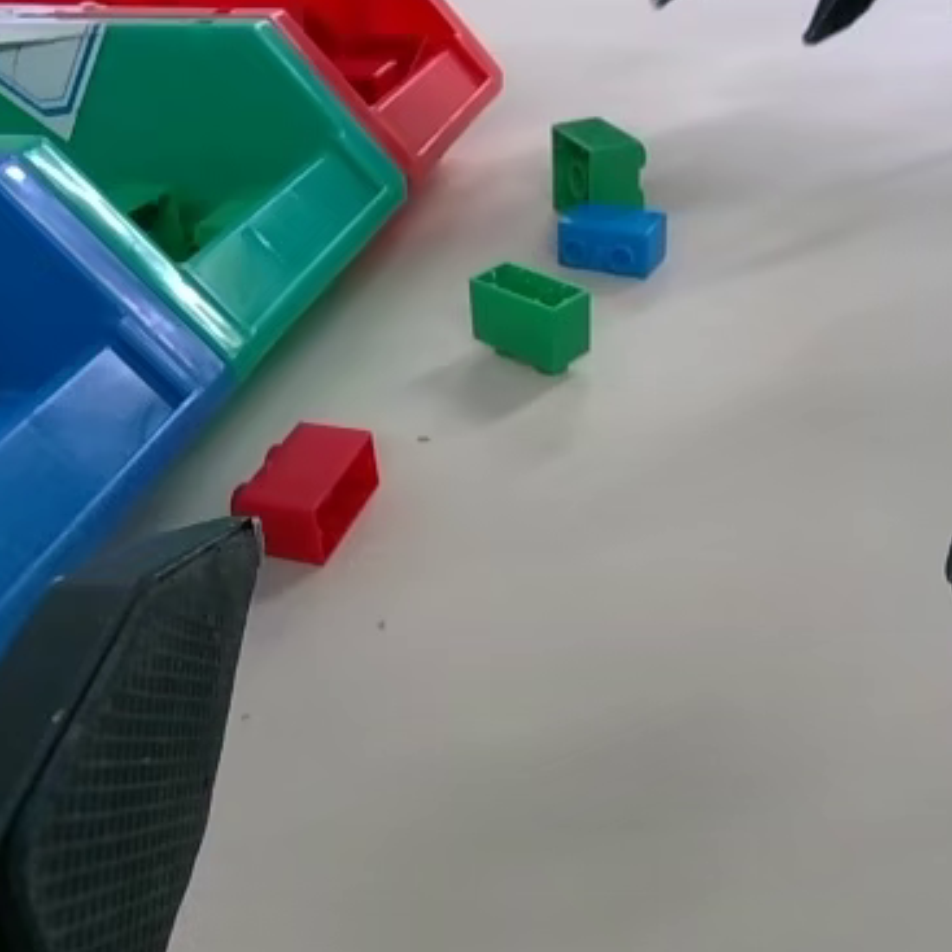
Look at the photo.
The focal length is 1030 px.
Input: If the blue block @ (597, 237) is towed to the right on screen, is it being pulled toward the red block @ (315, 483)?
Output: no
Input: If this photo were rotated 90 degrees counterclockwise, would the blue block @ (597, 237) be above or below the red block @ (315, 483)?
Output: above
